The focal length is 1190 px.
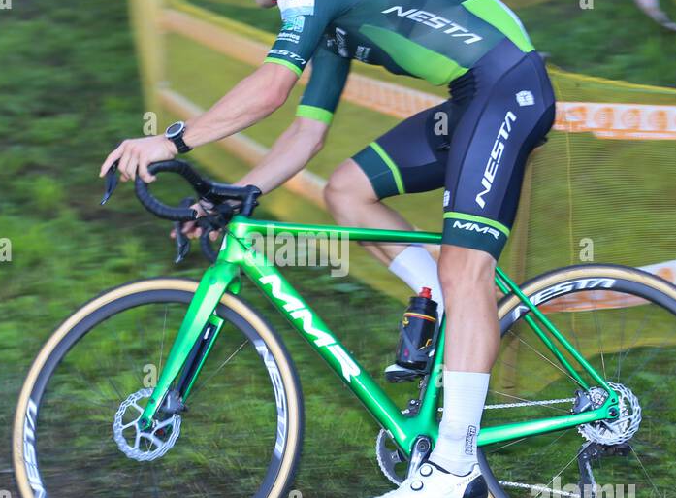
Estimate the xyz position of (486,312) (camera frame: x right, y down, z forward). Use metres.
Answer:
(0.50, 0.21, 3.99)

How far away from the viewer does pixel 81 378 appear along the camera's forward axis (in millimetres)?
4294

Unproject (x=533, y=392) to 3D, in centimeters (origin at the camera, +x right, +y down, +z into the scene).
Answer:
(78, 57, 471)

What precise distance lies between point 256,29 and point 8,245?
5.75 ft

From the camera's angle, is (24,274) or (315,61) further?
(24,274)

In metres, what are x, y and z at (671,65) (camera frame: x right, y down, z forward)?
(2.02, -1.11, 7.30)

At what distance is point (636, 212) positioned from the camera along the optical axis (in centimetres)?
497

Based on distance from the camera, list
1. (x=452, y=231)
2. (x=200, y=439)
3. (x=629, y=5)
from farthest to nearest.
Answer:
(x=629, y=5) > (x=200, y=439) > (x=452, y=231)

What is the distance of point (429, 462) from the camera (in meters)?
4.03

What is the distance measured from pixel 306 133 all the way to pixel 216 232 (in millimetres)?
514

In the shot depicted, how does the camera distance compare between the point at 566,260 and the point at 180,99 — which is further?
the point at 180,99

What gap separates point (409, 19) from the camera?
4013mm

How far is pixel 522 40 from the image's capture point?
409 centimetres

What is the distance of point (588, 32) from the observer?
25.4 ft

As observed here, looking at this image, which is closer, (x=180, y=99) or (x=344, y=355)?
(x=344, y=355)

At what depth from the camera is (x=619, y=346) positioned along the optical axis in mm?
4600

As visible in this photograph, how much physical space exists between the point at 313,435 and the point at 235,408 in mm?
397

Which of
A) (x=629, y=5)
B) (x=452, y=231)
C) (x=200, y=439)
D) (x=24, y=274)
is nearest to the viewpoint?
(x=452, y=231)

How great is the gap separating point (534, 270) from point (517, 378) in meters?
0.46

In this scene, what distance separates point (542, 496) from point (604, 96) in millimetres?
1644

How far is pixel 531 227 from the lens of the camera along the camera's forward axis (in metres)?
4.87

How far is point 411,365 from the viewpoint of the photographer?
4155 mm

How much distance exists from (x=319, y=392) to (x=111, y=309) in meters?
1.56
